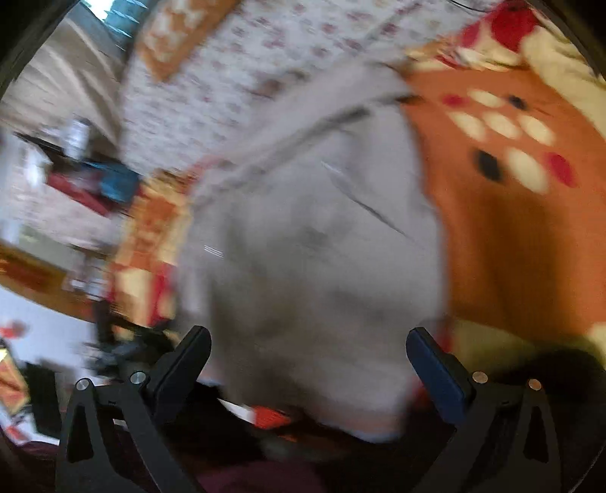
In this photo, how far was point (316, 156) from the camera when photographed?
9.09 inches

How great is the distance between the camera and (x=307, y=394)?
6.26 inches

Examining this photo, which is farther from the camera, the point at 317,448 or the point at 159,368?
the point at 317,448

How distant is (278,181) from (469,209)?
17.1cm

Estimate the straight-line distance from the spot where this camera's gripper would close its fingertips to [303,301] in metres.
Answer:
0.045

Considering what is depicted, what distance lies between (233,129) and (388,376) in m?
0.611

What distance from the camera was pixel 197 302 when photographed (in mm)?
299

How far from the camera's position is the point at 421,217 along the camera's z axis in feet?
0.440

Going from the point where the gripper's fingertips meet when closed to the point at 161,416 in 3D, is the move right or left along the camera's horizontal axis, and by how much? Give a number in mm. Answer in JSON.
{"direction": "left", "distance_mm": 51}

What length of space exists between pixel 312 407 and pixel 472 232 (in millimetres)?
174

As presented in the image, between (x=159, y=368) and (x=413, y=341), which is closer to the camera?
(x=159, y=368)

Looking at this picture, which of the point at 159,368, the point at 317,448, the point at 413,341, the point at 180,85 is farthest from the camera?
the point at 180,85

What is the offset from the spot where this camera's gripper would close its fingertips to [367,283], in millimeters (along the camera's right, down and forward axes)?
(38, -21, 18)

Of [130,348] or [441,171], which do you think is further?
[130,348]

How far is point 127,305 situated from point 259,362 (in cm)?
64.7

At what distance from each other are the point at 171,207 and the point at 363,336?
73.8 centimetres

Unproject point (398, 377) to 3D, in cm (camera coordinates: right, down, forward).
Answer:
(5.6, 7.2, 12.1)

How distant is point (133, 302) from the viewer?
56.0 centimetres

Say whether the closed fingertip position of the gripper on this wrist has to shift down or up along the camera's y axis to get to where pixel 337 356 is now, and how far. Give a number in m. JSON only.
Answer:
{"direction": "down", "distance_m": 0.030}

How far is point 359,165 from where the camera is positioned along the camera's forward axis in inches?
7.01

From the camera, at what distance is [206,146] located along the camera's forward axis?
0.580 metres

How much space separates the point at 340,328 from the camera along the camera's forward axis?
151 mm

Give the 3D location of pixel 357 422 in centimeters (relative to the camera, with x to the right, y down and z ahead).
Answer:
(3.6, 11.8, 13.5)

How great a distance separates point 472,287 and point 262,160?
29.6cm

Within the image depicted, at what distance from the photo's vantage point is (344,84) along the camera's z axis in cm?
21.2

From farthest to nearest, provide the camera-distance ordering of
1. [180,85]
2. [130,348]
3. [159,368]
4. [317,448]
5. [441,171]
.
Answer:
1. [180,85]
2. [317,448]
3. [130,348]
4. [441,171]
5. [159,368]

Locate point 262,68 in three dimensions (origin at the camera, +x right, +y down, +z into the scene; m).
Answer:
(-0.099, -0.416, 0.376)
